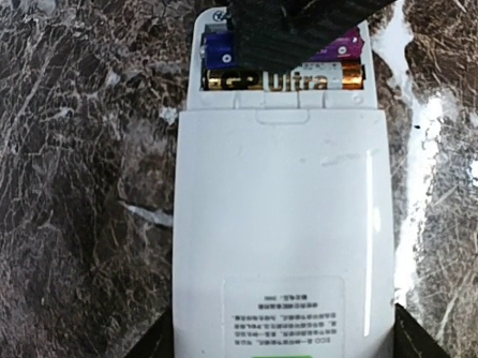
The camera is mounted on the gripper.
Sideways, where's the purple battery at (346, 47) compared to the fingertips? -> 17 millimetres right.
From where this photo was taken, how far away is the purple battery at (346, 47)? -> 99 millimetres.
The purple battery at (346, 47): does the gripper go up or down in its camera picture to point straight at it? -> Up.
